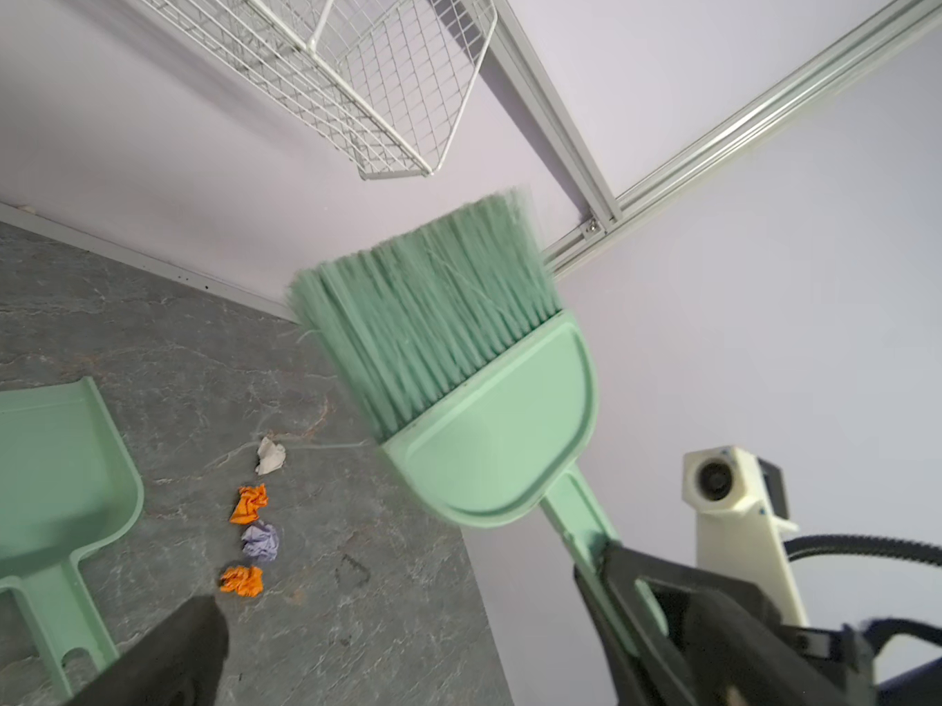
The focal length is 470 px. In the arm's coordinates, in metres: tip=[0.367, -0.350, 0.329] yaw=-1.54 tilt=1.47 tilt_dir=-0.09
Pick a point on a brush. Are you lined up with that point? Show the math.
Brush: pixel (491, 410)
Where the gripper would land if it went straight down: below the picture
Offset right in the picture ≈ 0.032 m
Offset up in the picture ≈ 0.088 m
Picture right, in the arm's axes = (cos(yaw), sin(yaw)) = (cos(-1.54), sin(-1.54)) = (0.031, -1.000)
Picture up, in the arm's axes = (-sin(yaw), cos(yaw)) = (1.000, 0.031)
Move = offset right · picture right + offset up · picture up = 0.032 · (0.031, -1.000) + 0.088 · (1.000, 0.031) = (0.089, -0.029) m
New position = tip + move = (0.367, -0.350) + (0.089, -0.029) = (0.456, -0.379) m
Length of the move = √(0.089² + (-0.029)²) = 0.094 m
Lined up (within 0.02 m)? 0.094 ≥ 0.02, so no
